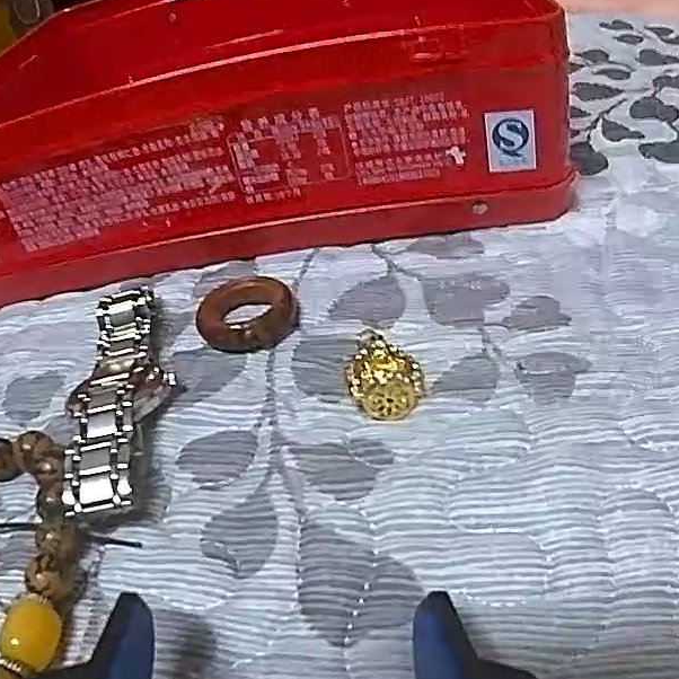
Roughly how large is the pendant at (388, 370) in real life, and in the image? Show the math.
Real size ≈ 1.9 cm
Edges: (359, 408), (405, 350)
Apparent size = √((405 - 359)² + (408 - 350)²) = 74 px
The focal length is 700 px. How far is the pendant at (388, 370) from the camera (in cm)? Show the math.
Depth = focal length × real size / apparent size = 700 × 1.9 / 74 = 18.0 cm
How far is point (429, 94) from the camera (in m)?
0.175
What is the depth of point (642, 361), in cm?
15.7
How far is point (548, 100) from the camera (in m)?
0.173
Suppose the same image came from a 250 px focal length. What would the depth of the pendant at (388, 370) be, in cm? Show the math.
Depth = focal length × real size / apparent size = 250 × 1.9 / 74 = 6.4 cm
